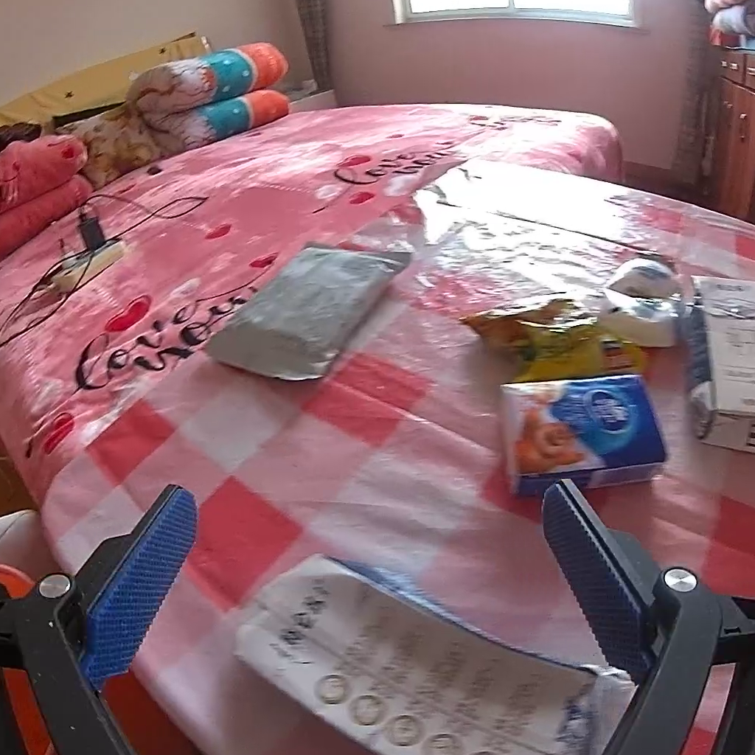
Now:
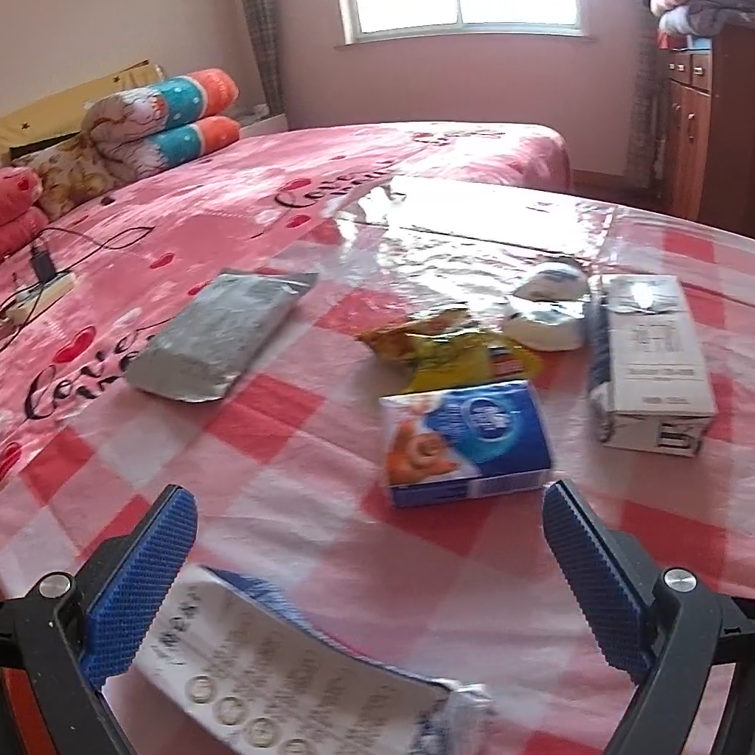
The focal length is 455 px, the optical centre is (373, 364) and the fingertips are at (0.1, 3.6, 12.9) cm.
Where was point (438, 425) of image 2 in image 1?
[563, 415]
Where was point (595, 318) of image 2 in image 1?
[689, 318]
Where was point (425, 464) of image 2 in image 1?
[553, 453]
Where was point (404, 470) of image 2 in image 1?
[533, 459]
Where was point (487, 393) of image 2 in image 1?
[604, 385]
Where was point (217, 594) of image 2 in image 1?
[350, 587]
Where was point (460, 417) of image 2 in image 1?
[583, 408]
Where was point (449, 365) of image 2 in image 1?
[565, 355]
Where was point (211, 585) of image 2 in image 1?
[342, 577]
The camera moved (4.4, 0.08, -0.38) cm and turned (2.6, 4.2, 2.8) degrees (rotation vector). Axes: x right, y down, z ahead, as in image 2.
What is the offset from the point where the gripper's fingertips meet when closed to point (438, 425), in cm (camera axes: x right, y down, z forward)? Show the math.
In image 1: (563, 415)
Lens distortion: too large to triangulate
Depth ~ 20.1 cm
Right of the camera = (x - centre x) * depth / focal length = (438 - 373) * 20.1 / 455 = 2.9 cm
Down from the camera = (y - centre y) * depth / focal length = (425 - 364) * 20.1 / 455 = 2.7 cm
Offset = (right, down, depth) - fingertips = (2.9, 2.7, 20.1) - (0.1, 3.6, 12.9) = (2.8, -0.9, 7.2) cm
Between the fingers? no
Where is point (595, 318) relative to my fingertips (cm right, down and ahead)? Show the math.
In image 1: (689, 318)
Lens distortion: too large to triangulate
Depth ~ 25.0 cm
Right of the camera ~ 13.3 cm
Down from the camera ~ -2.8 cm
Offset = (right, down, depth) - fingertips = (13.3, -2.8, 25.0) - (0.1, 3.6, 12.9) = (13.2, -6.4, 12.1) cm
Between the fingers? no
